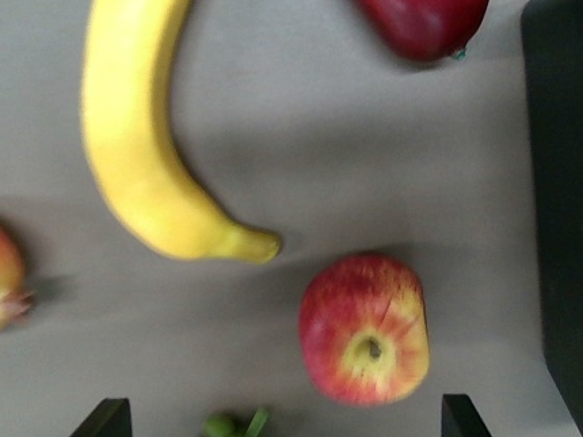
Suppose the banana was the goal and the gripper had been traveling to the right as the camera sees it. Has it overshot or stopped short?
Overshot

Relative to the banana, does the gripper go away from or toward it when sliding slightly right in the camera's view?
Away from

